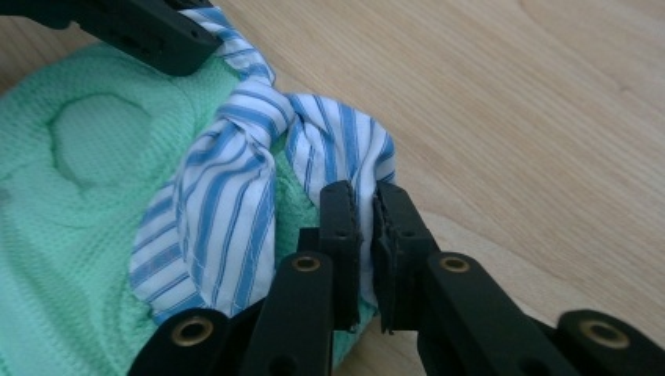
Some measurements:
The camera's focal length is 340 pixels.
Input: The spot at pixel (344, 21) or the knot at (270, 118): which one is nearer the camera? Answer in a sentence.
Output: Depth-wise, of the spot at pixel (344, 21) and the knot at (270, 118), the nearer is the knot at (270, 118).
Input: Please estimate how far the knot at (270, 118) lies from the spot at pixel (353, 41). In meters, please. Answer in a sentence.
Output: The estimated distance from the spot at pixel (353, 41) to the knot at (270, 118) is 0.074 meters.
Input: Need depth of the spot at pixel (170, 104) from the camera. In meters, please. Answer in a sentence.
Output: The camera is separated from the spot at pixel (170, 104) by 0.111 meters.
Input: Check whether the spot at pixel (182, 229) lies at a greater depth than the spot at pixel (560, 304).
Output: No.
